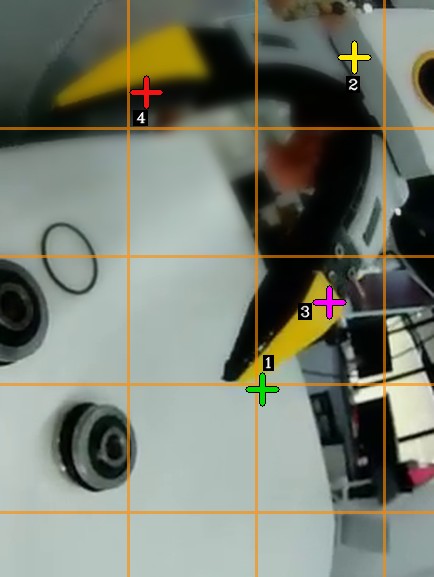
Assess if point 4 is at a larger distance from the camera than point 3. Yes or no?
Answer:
no
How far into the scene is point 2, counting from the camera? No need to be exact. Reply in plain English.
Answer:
The camera sees point 2 at a depth of 5 in.
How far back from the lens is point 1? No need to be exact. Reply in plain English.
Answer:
From where the picture was taken, point 1 is about 18 in away.
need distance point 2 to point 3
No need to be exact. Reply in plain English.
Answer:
Point 2 and point 3 sit about 4 in from each other.
